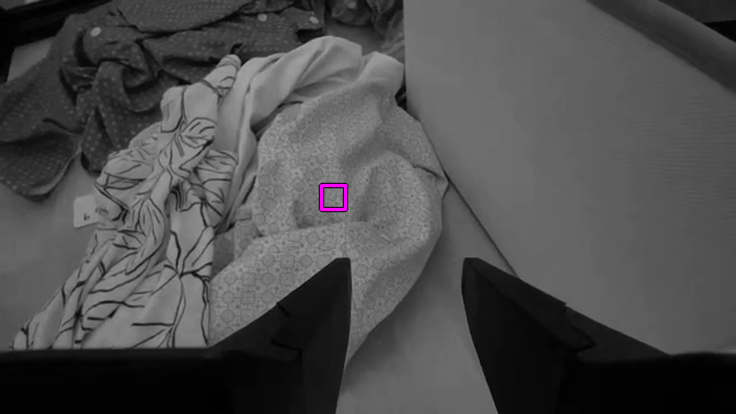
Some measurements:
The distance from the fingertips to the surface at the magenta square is 5.4 in.
